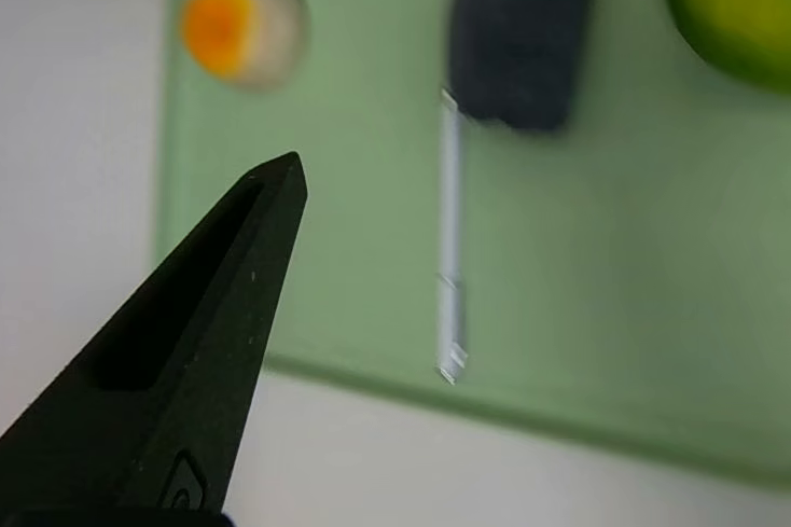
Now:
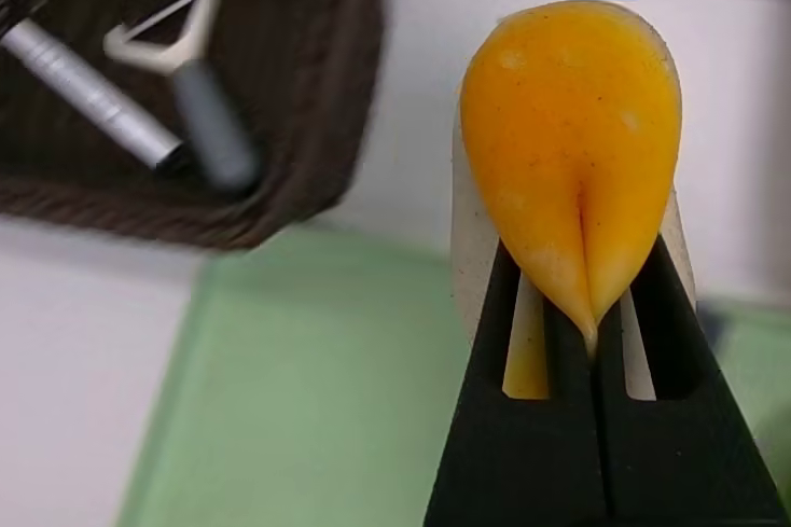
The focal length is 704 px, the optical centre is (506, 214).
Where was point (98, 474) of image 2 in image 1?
[149, 122]
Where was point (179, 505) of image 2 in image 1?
[208, 130]
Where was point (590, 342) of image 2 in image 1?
on the gripper
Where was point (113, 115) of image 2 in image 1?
out of view
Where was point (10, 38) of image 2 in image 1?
out of view
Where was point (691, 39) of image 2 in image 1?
out of view
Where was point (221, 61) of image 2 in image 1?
out of view
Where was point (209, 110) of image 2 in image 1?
out of view
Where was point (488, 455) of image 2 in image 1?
on the gripper
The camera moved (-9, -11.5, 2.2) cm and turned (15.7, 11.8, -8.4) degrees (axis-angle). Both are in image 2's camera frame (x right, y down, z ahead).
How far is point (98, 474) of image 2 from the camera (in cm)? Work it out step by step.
In image 1: (149, 122)
Lens distortion: small
Corrected for the turn = (149, 122) rotated by (-15.7, -11.8, 8.4) degrees = (-47, 247)
Parallax in y = 247 - 474 = -227 px
Pixels from centre = 247 - 214 = 33 px
Depth = (focal length * move down - pixels from centre * move ahead) / parallax = (704 * (-11.5) - 33 * 2.2) / (-227) = (-8096 - 72.6) / (-227) = -8168.6 / (-227) = 36.0 cm
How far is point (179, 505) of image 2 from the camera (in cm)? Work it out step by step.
In image 1: (208, 130)
Lens distortion: small
Corrected for the turn = (208, 130) rotated by (-15.7, -11.8, 8.4) degrees = (23, 266)
Parallax in y = 266 - 505 = -239 px
Pixels from centre = 266 - 214 = 52 px
Depth = (focal length * move down - pixels from centre * move ahead) / parallax = (704 * (-11.5) - 52 * 2.2) / (-239) = (-8096 - 114.4) / (-239) = -8210.4 / (-239) = 34.4 cm
